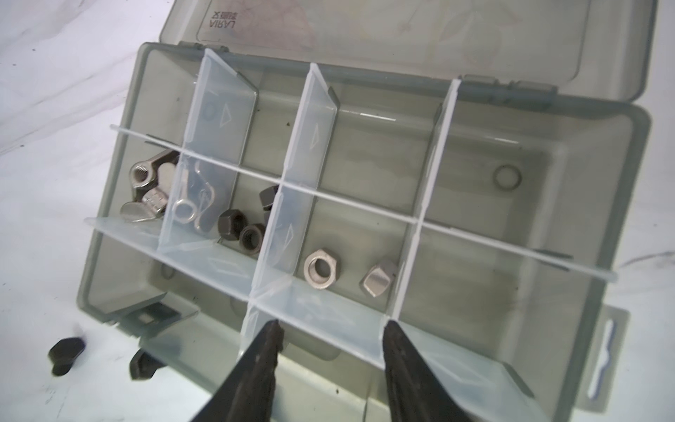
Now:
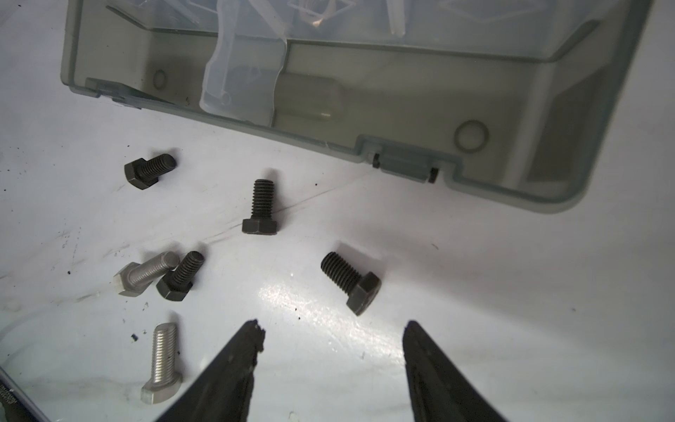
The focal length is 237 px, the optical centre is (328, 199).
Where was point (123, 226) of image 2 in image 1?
[118, 398]
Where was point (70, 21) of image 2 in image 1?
[91, 251]
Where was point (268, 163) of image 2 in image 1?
hidden
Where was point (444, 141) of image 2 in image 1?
hidden
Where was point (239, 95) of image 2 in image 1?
hidden
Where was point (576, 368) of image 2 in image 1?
out of view
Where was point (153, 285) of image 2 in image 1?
out of view
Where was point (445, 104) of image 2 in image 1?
hidden
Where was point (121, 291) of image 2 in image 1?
out of view
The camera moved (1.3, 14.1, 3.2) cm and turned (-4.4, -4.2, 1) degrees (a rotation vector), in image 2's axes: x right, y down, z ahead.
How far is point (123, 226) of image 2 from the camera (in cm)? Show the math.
In image 1: (118, 398)
Lens distortion: small, but non-square pixels can throw off triangulation
Depth ≈ 22.5 cm
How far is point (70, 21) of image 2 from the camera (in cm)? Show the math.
In image 1: (91, 251)
Lens distortion: small, but non-square pixels can throw off triangulation
Depth ≈ 16.4 cm
